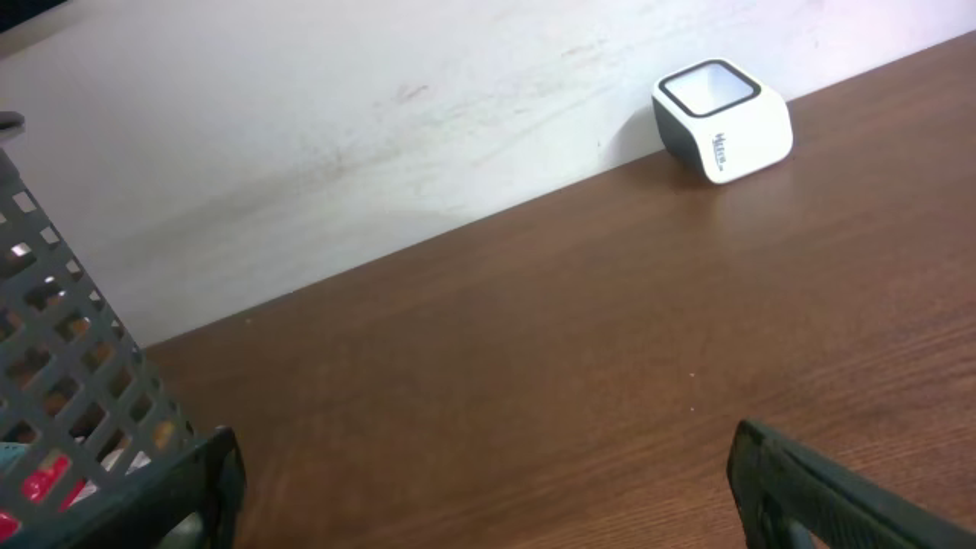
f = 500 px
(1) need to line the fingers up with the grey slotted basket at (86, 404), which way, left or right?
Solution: left
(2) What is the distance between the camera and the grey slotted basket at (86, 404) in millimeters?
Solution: 290 mm
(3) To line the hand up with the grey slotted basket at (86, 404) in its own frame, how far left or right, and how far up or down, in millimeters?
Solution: left 238 mm, then down 124 mm
